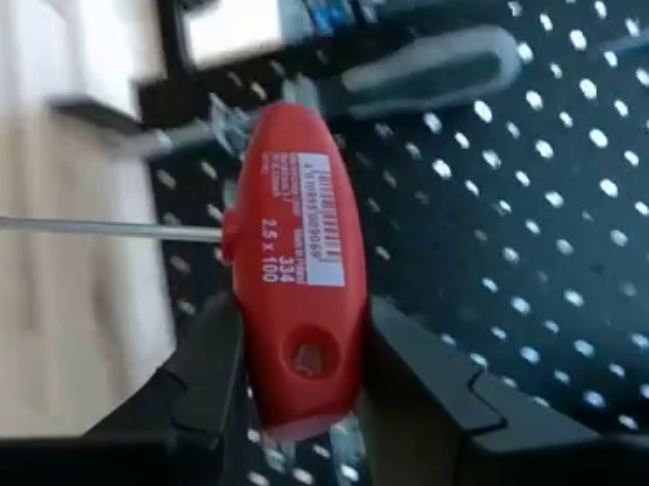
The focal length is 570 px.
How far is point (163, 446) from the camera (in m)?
0.039
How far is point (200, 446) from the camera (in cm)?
5.6
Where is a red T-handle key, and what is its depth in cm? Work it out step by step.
Position in the image: (291, 224)
Edge pixels: (235, 282), (362, 256)
Size in the image = sqrt((362 - 235)^2 + (282 - 256)^2) = 130 px
Physical size ≈ 2.2 cm
Distance = focal length * physical size / size in the image = 570 * 2.2 / 130 = 9.6 cm
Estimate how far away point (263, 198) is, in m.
0.103
